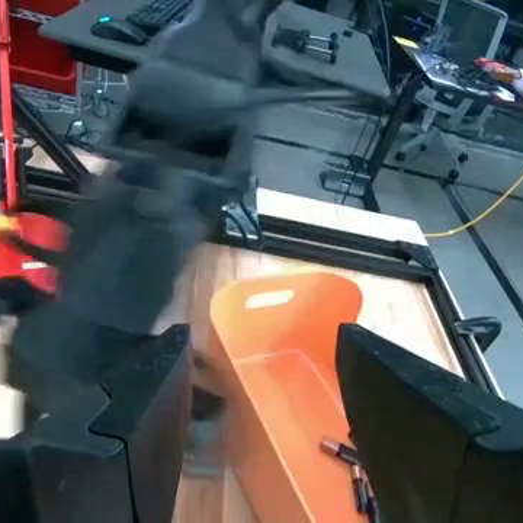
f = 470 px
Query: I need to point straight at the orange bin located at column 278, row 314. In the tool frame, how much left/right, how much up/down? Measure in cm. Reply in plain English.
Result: Shift 4.5 cm right and 18.0 cm down.
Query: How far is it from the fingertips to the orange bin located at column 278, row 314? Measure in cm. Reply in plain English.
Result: Estimated at 41.5 cm.
